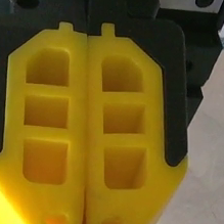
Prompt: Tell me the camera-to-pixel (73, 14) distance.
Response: Around 11.3 cm

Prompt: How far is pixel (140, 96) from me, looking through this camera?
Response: Around 10.1 cm

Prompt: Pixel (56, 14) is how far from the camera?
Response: Around 11.1 cm

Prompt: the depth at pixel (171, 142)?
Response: Around 9.9 cm

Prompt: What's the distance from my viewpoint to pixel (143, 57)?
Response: Around 10.7 cm

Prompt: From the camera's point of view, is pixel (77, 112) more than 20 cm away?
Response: No

